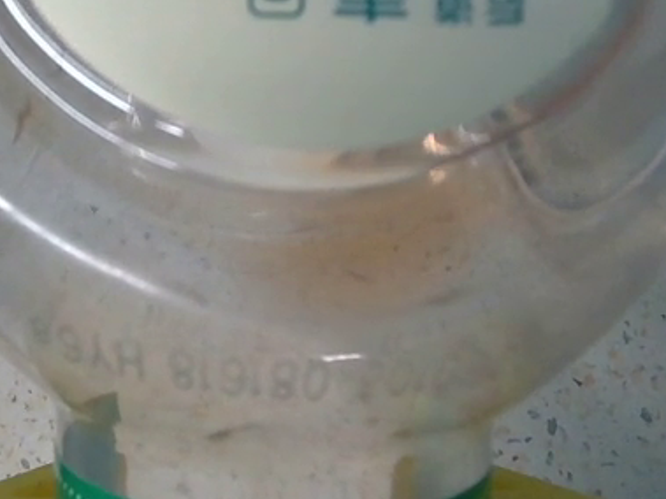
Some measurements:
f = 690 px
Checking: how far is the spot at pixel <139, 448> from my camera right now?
42 millimeters
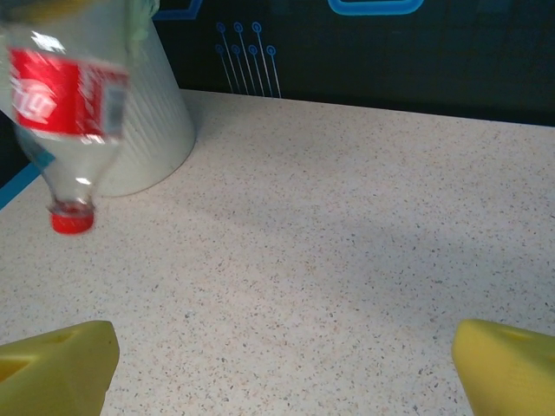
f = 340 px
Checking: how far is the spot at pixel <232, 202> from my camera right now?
495 millimeters
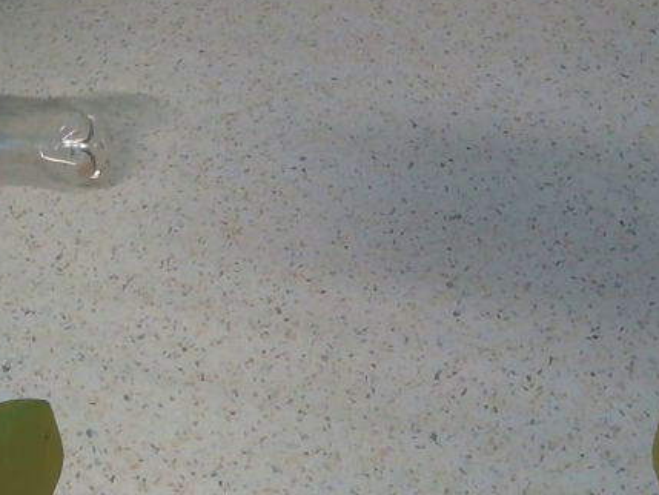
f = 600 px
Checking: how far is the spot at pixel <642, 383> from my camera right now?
309 millimeters
